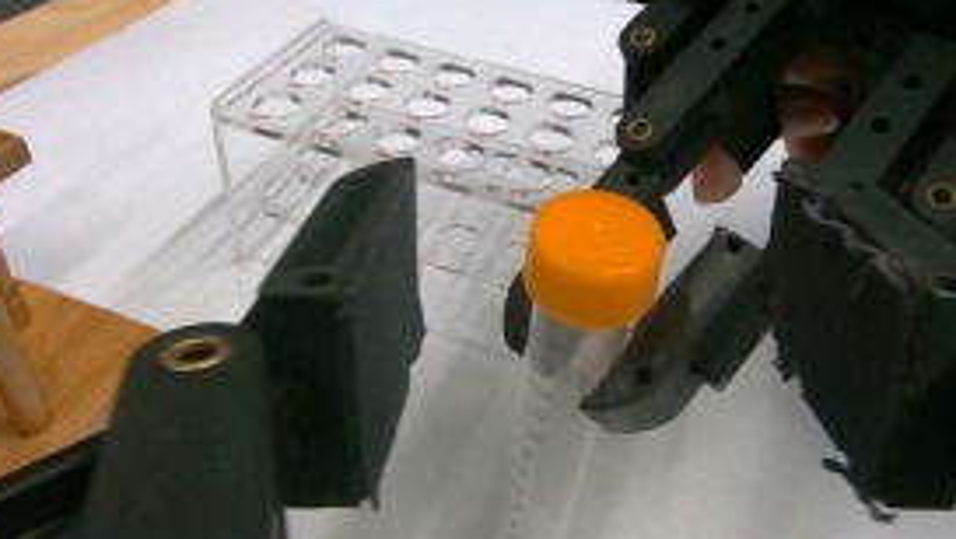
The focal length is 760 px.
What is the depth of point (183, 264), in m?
0.301
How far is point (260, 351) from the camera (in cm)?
7.1
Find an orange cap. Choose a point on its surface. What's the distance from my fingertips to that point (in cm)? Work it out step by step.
Where the fingertips would meet: at (594, 237), depth ≈ 11.2 cm
Orange cap: at (593, 253), depth ≈ 11.1 cm
Ahead = object depth - fingertip depth = 11.1 - 11.2 = -0.1 cm
Right of the fingertips ≈ 0.0 cm
Down from the fingertips ≈ 0.2 cm
Straight-line distance = √(ahead² + right² + down²) = √((-0.1)² + 0.0² + 0.2²) = 0.2 cm
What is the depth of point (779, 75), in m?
0.170
